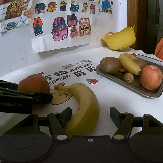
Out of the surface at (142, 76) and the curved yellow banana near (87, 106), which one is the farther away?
the surface at (142, 76)
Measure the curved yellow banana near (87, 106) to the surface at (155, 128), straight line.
3.4 inches
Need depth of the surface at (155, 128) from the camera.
2.0 inches
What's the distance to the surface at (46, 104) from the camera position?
7.5 inches
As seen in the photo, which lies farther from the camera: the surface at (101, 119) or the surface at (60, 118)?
the surface at (101, 119)
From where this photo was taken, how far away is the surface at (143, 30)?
22.6 inches
